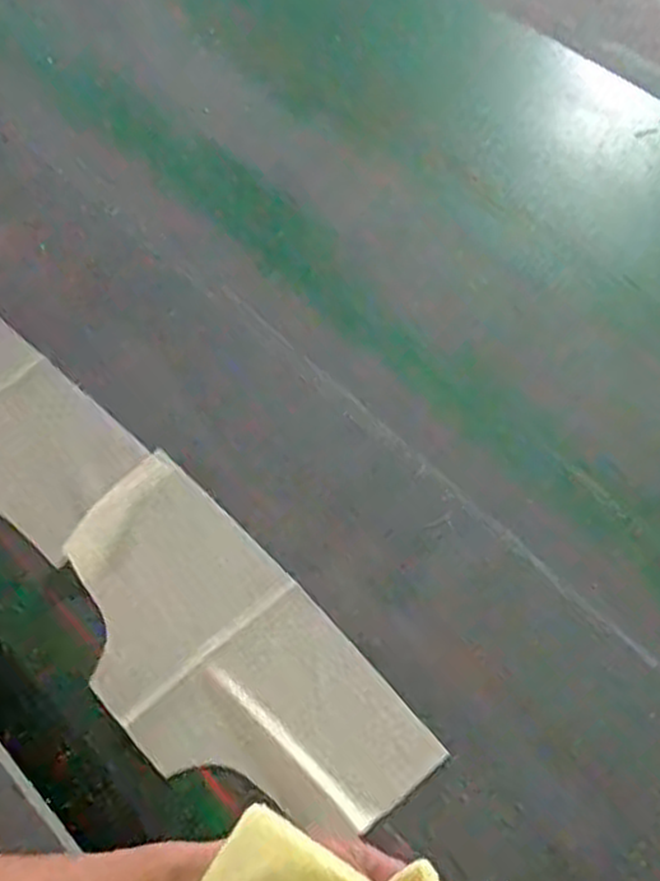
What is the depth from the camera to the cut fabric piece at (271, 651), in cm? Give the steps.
Edge pixels: (83, 517), (367, 830)
Actual size across the view ≈ 29.7 cm
Apparent size = √((367 − 83)² + (830 − 517)²) = 423 px
Focal length ≈ 870 px
Distance = focal length × actual size / apparent size = 870 × 29.7 / 423 = 61.1 cm
